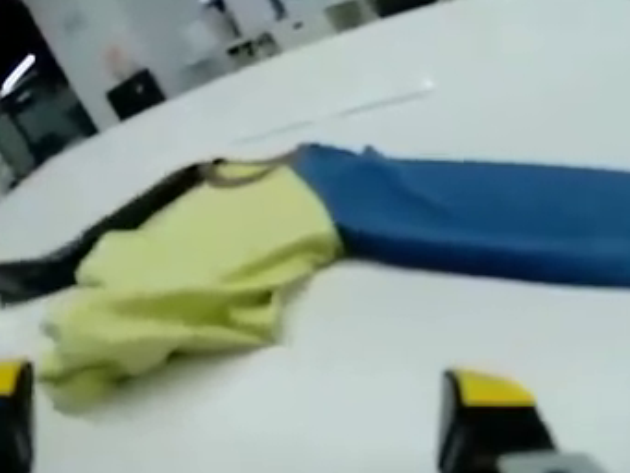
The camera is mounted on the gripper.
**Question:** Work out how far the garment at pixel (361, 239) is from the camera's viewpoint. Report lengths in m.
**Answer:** 0.261

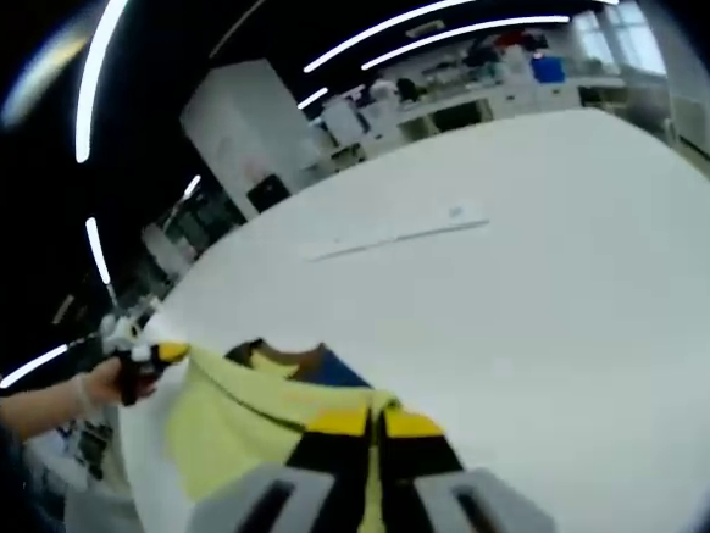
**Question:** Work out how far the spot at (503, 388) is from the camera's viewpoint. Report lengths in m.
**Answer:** 0.129

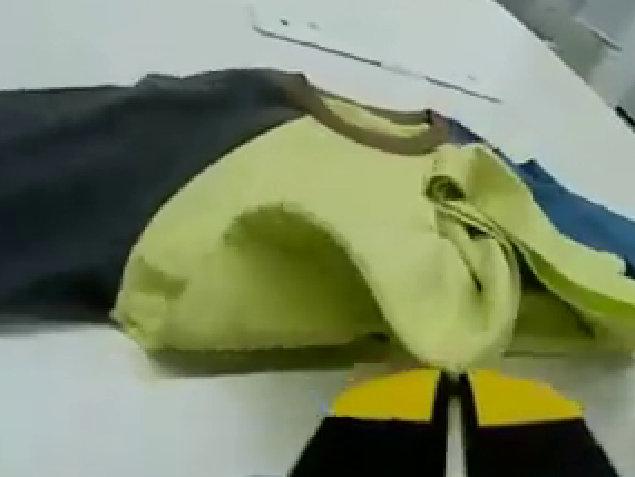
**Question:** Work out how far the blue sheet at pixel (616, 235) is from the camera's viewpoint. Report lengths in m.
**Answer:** 0.364

